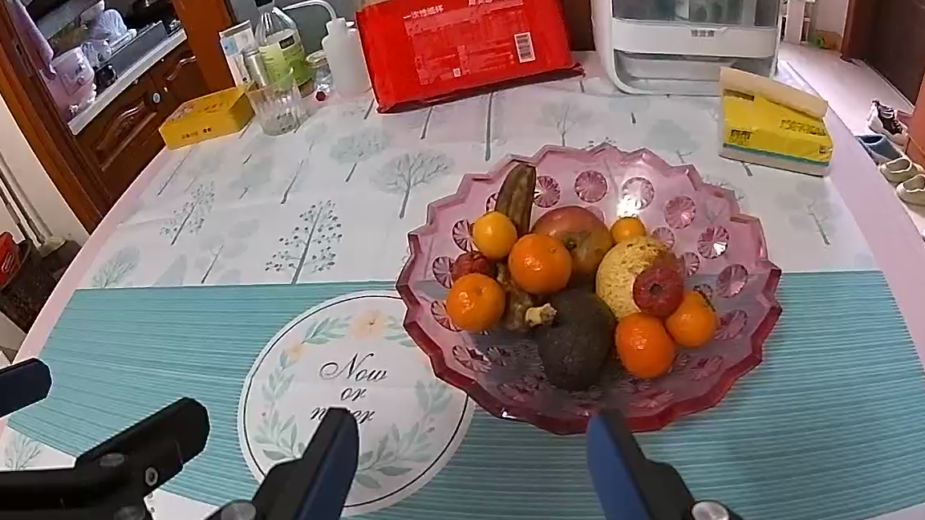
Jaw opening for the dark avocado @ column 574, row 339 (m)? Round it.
I'd say 0.05 m.
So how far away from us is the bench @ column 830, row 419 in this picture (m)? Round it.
The camera is 0.29 m from the bench @ column 830, row 419.
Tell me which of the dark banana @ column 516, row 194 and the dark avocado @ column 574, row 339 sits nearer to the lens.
Closer: the dark avocado
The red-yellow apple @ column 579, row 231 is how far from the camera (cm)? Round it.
It's roughly 37 cm from the lens.
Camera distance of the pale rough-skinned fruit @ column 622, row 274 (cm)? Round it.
Depth: 33 cm.
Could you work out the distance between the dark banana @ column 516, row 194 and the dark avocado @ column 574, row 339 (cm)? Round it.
Best guess: 13 cm.
